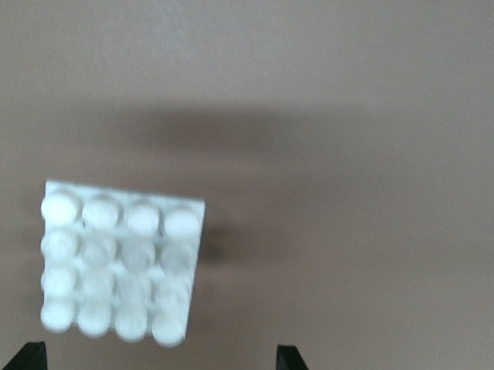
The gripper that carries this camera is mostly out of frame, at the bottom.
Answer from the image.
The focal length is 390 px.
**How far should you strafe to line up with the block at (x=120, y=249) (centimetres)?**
4.6 left

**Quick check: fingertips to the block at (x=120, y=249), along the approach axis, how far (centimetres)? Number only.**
16.2

